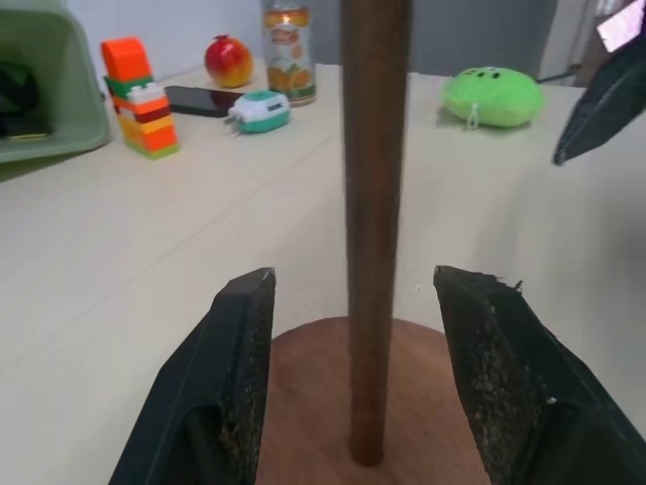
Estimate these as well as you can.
Operator: How far away does the point at x=346, y=461 sit from the point where this was shot?
A. 148 mm B. 314 mm
Robot: A.
Operator: How far away does the point at x=126, y=270 sit from the point where this was shot?
A. 176 mm B. 268 mm
Robot: B.
Operator: How far away does the point at x=286, y=341 sit from the point where this was shot?
A. 46 mm B. 95 mm C. 199 mm
Robot: C.
Operator: How far away does the point at x=19, y=309 sit from the point where this was shot?
A. 26 mm B. 116 mm C. 243 mm D. 55 mm
Robot: C.
Operator: How far away does the point at x=267, y=324 sit from the point where this was shot?
A. 96 mm B. 18 mm C. 55 mm D. 31 mm
Robot: A.
